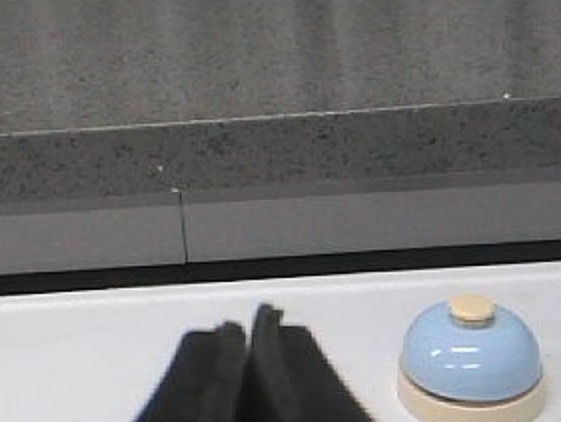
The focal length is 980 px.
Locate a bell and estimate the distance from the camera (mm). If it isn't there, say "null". <472, 363>, 415 millimeters
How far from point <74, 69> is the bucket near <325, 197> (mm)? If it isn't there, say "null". null
